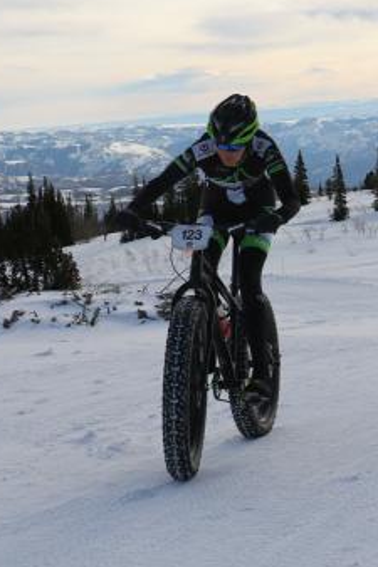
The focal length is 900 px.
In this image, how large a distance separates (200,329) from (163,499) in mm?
963

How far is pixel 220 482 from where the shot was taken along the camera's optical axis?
16.5ft

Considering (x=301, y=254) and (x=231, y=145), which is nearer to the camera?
(x=231, y=145)

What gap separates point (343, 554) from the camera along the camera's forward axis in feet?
12.4

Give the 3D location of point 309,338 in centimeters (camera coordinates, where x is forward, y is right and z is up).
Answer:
(1141, 152, -68)

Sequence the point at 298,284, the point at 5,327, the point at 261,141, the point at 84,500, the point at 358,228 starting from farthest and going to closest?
the point at 358,228 → the point at 298,284 → the point at 5,327 → the point at 261,141 → the point at 84,500

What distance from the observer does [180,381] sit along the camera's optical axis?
4.99 meters

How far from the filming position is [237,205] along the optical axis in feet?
19.8

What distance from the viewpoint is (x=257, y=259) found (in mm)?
5859

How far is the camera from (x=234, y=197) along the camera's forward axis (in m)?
5.98

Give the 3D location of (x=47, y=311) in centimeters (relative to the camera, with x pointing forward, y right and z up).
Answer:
(1683, -260, -50)

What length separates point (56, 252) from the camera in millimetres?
60707

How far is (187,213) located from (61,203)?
1098cm

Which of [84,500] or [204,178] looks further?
[204,178]

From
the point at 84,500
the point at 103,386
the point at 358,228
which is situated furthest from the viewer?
the point at 358,228

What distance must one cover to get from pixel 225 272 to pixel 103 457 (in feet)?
120

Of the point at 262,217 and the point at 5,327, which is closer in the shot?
the point at 262,217

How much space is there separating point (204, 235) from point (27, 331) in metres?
10.2

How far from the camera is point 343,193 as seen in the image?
7187 cm

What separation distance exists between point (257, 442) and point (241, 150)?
1.91 m

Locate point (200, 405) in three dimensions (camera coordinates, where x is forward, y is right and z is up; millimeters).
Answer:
(5238, 68, -690)

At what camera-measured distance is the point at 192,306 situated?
520 centimetres

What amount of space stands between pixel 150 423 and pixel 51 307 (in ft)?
35.3
